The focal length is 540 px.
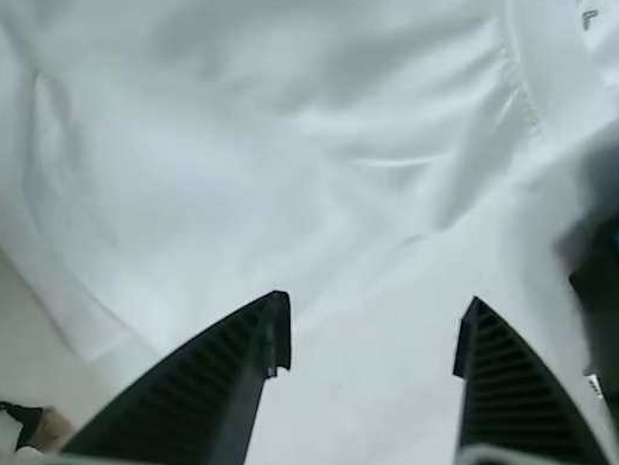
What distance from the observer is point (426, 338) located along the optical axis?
0.677ft

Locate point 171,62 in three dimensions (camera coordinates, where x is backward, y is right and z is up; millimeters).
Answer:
(-167, -43, 53)

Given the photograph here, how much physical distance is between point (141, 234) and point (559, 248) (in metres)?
0.151

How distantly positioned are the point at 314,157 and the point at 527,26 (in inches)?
3.19

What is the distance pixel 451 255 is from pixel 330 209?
4.9 centimetres

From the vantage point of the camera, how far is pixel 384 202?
0.189 metres

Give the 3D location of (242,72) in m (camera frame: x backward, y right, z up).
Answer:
(-0.171, -0.021, 0.051)

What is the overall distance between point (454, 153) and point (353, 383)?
3.71 inches

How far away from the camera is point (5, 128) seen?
16.7 cm

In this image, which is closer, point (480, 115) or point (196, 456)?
point (196, 456)

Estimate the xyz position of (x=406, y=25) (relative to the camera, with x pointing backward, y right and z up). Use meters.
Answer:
(-0.172, 0.031, 0.066)

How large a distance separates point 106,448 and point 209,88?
119 mm

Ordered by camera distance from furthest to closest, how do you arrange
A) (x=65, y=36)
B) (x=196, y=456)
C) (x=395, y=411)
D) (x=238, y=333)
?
1. (x=395, y=411)
2. (x=65, y=36)
3. (x=238, y=333)
4. (x=196, y=456)

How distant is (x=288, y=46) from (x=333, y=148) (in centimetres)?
3.6

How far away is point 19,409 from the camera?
0.193 metres

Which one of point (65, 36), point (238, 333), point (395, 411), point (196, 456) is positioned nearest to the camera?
point (196, 456)

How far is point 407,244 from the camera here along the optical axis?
195 mm

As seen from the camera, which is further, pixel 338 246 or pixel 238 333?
pixel 338 246

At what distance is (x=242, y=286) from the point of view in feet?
0.629

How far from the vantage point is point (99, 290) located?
185 millimetres

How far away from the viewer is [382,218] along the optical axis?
0.191 m

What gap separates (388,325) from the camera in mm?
203

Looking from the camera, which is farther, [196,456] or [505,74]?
[505,74]
